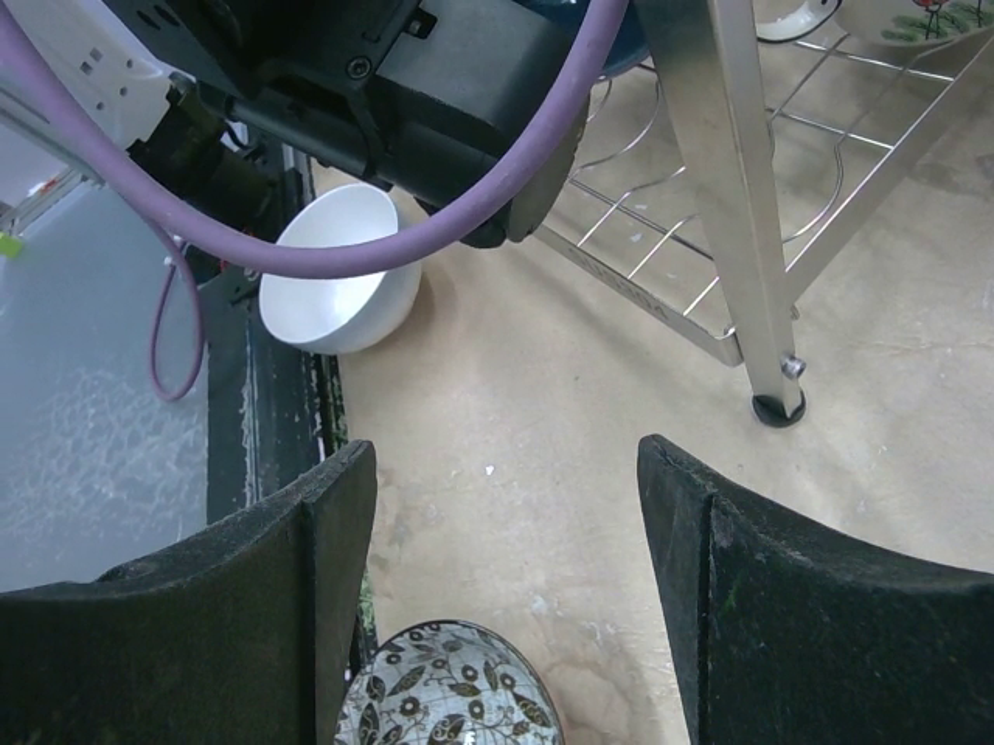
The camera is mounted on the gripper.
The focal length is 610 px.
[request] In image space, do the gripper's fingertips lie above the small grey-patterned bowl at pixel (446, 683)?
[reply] Yes.
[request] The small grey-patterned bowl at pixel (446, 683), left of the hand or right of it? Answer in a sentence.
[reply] The lateral correction needed for the small grey-patterned bowl at pixel (446, 683) is to the left.
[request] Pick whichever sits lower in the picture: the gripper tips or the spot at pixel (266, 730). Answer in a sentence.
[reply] The spot at pixel (266, 730) is lower in the picture.
